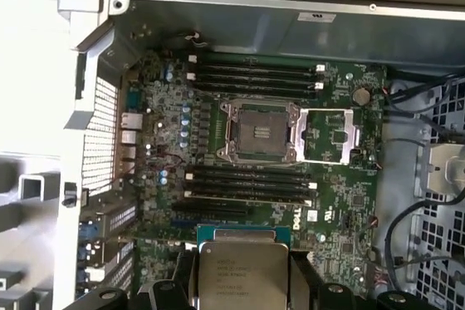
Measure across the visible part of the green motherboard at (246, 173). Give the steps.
True size ≈ 30.1 cm
Opposite edges: (124, 166), (376, 181)
Size in the image = √((376 - 124)² + (181 - 166)²) = 252 px
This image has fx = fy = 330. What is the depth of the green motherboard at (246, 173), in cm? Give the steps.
Distance from the camera = focal length × true size / size in the image = 330 × 30.1 / 252 = 39.4 cm
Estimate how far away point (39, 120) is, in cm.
41.9
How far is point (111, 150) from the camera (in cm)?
34.9
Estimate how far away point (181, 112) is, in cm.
39.2
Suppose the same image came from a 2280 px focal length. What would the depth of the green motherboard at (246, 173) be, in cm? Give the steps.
Distance from the camera = focal length × true size / size in the image = 2280 × 30.1 / 252 = 272.3 cm
